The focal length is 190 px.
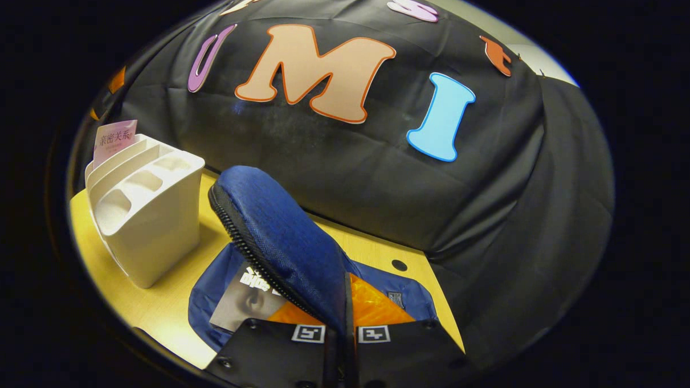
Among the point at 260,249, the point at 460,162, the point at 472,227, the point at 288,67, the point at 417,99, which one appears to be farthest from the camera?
the point at 472,227

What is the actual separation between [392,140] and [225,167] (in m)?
0.505

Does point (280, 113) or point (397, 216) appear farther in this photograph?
point (397, 216)

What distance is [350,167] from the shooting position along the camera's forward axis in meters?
0.458

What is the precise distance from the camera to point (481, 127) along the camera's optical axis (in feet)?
1.290

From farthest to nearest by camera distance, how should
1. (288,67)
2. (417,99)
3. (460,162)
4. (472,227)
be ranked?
1. (472,227)
2. (460,162)
3. (417,99)
4. (288,67)

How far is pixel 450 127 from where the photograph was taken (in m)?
0.403

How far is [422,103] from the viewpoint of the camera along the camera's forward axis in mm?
388

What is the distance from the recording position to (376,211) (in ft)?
1.652

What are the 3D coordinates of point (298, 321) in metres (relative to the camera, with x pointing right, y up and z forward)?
(-0.024, -0.075, 0.071)

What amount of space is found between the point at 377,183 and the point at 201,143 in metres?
0.587

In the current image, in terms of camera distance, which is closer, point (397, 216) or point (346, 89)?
point (346, 89)

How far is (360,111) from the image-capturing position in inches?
15.71

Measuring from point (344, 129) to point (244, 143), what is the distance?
28.5cm

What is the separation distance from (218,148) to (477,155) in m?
0.785

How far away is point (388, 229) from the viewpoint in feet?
1.729

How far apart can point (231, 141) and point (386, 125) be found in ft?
1.437

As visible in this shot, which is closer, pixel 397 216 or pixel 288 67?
pixel 288 67

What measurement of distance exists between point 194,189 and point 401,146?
1.493 ft

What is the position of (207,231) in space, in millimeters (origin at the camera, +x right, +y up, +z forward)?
(-285, -86, 292)

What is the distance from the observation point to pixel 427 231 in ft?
1.717

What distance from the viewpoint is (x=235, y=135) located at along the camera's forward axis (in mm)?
436

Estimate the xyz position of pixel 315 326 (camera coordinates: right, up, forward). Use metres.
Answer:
(-0.013, -0.070, 0.063)
